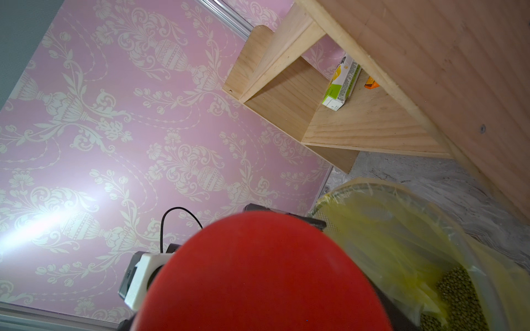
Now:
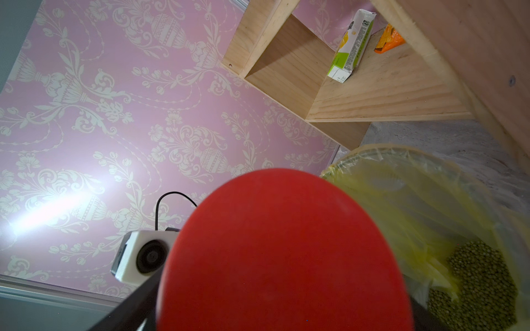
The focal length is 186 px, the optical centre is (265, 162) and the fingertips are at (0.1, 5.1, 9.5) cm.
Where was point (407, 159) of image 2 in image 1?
[395, 197]
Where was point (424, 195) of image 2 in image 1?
[411, 227]
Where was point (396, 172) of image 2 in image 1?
[386, 206]
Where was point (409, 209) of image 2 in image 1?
[398, 237]
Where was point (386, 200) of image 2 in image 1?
[377, 229]
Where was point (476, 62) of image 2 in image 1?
[451, 115]
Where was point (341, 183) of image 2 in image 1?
[335, 212]
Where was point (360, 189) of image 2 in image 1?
[354, 218]
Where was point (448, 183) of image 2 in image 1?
[431, 223]
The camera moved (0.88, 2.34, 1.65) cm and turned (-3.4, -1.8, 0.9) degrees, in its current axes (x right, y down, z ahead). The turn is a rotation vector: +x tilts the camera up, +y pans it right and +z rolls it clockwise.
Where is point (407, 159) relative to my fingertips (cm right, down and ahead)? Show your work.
Same point in image 1: (395, 197)
Lens distortion: small, but non-square pixels can throw off triangulation
Depth by eye ≈ 17.7 cm
Right of the camera = (x - centre x) × depth / focal length = (407 - 265) × 17.7 / 186 = 13.5 cm
Down from the camera = (y - centre y) × depth / focal length = (159 - 162) × 17.7 / 186 = -0.3 cm
Offset = (right, down, depth) - fingertips = (13.5, -0.3, 17.7) - (0.1, 5.1, 9.5) = (13.4, -5.4, 8.2) cm
Between the fingers? no
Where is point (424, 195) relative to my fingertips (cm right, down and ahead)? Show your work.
Same point in image 1: (411, 227)
Lens distortion: small, but non-square pixels can throw off triangulation
Depth by eye ≈ 20.1 cm
Right of the camera ≈ 17.3 cm
Down from the camera ≈ 3.3 cm
Offset = (right, down, depth) - fingertips = (17.3, 3.3, 20.1) - (0.1, 5.1, 9.5) = (17.2, -1.8, 10.6) cm
Between the fingers? no
